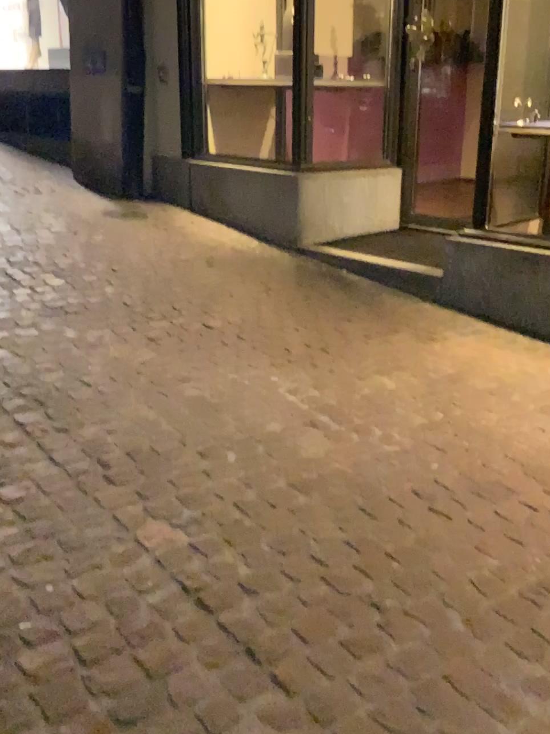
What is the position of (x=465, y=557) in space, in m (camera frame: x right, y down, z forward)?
(0.51, 0.51, 2.40)

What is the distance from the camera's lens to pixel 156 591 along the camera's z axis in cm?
220

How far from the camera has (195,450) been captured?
2901mm

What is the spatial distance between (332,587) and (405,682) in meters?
0.36

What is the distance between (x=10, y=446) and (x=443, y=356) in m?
1.89

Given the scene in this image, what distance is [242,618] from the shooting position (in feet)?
6.97

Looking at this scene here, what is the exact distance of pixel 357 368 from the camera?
3.69 meters

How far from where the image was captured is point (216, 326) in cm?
411

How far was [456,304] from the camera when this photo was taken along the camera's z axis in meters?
4.58

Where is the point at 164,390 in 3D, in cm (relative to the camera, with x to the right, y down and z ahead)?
(-40, 9, 334)

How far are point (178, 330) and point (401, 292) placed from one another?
4.59 feet

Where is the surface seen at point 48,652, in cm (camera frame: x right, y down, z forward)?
(-48, 61, 196)

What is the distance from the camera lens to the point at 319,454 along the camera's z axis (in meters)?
2.92

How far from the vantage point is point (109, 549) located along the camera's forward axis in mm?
2364

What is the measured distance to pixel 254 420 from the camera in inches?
124
